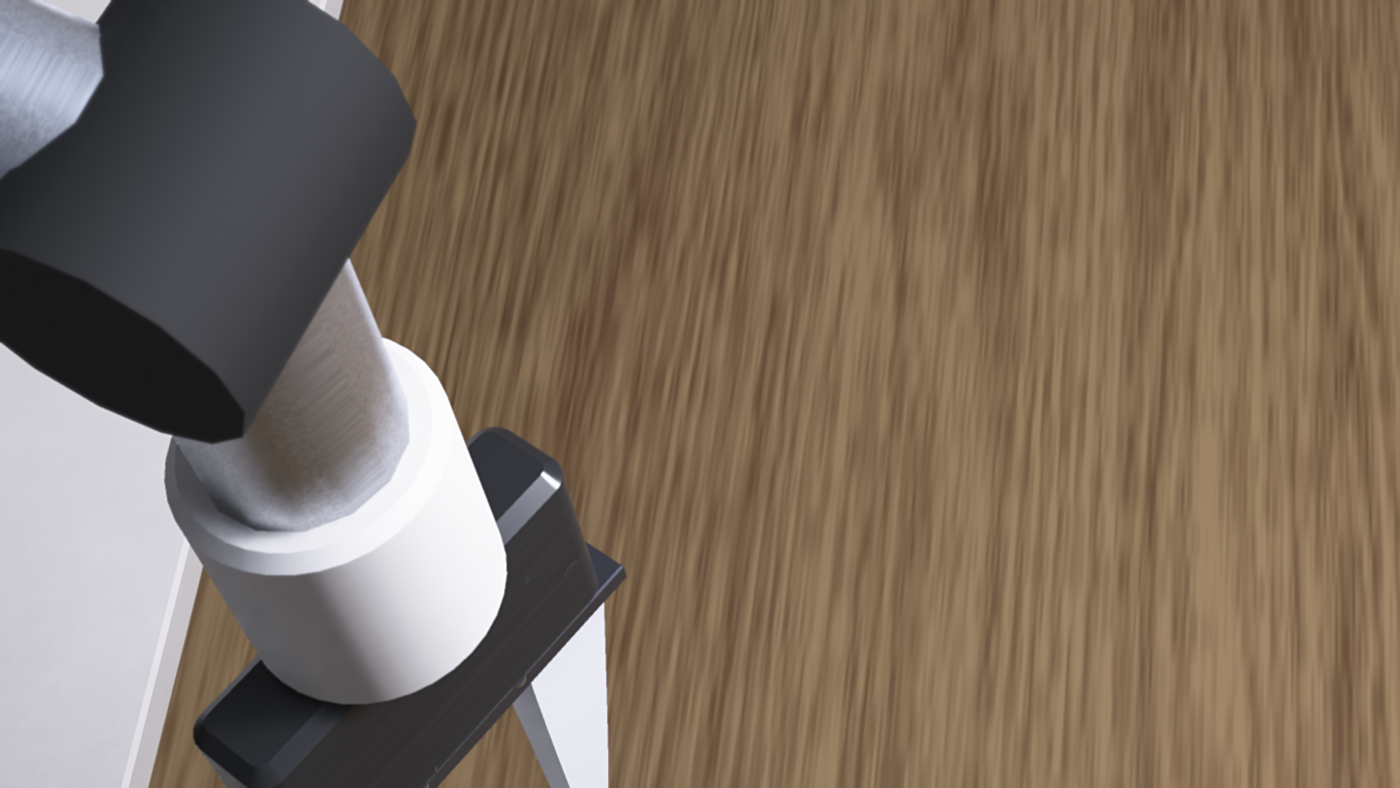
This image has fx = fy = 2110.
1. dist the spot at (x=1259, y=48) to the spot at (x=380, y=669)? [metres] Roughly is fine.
1.3 metres
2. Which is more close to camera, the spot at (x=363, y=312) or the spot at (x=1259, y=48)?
the spot at (x=363, y=312)
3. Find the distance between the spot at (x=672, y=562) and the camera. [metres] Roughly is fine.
1.4 metres
